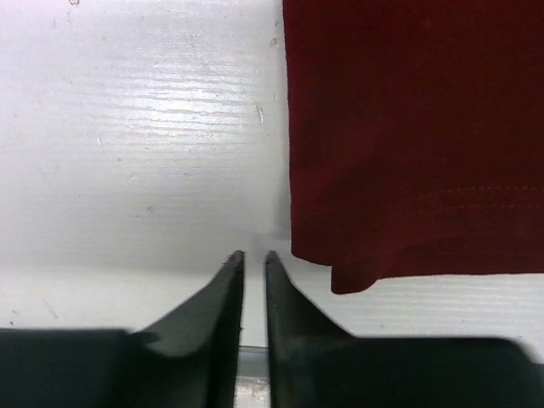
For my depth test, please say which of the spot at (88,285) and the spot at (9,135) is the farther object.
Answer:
The spot at (88,285).
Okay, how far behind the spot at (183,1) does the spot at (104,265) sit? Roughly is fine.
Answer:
Looks like 5 cm.
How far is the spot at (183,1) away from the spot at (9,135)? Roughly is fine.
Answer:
I'd say 8 cm.
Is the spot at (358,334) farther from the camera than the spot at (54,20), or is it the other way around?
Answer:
My answer is the spot at (358,334).
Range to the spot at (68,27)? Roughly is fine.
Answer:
About 13 cm from the camera.
